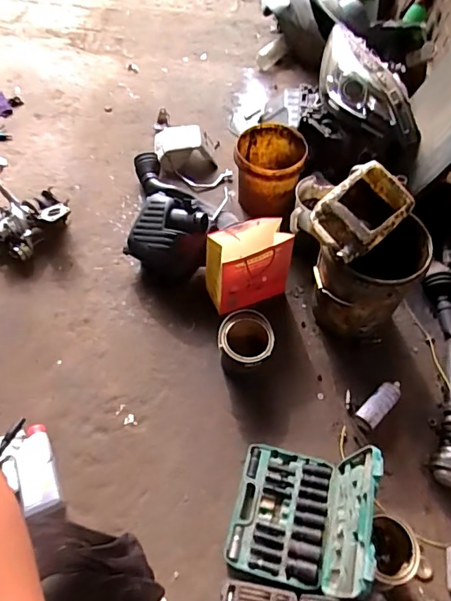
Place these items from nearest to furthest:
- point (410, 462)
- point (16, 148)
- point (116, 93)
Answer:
1. point (410, 462)
2. point (16, 148)
3. point (116, 93)

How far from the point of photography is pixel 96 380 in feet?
4.93

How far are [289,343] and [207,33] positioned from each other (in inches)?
77.17

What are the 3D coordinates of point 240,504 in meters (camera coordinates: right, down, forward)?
(0.042, 0.560, 1.286)

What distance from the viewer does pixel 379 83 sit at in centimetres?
161.1

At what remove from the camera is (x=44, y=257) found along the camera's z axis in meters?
1.71

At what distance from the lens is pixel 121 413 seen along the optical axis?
1428 mm

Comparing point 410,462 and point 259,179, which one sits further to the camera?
point 259,179

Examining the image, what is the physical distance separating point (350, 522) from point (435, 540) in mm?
294

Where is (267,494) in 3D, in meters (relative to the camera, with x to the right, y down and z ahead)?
(0.116, 0.539, 1.300)

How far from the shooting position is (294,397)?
4.801 feet

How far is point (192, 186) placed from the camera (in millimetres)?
1922

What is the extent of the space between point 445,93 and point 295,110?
1.821 ft

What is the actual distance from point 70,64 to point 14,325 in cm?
158.0

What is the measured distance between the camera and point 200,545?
1240 millimetres

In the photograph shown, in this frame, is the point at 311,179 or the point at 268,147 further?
the point at 268,147

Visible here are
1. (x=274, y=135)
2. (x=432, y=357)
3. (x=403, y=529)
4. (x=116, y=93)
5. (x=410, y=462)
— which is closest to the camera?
(x=403, y=529)

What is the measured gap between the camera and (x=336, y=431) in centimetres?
140.3

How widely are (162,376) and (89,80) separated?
156.1cm

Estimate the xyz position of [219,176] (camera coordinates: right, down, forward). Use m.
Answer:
(-0.026, -0.523, 1.970)

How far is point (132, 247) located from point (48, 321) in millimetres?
377

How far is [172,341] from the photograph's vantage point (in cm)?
157.1

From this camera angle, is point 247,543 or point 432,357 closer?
point 247,543
